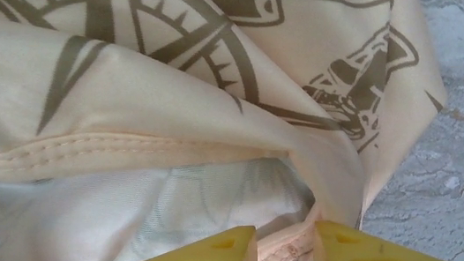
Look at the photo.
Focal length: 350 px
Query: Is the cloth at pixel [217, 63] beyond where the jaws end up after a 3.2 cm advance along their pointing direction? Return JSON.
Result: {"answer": false}
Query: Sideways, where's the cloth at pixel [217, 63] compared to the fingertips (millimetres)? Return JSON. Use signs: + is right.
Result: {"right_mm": -17}
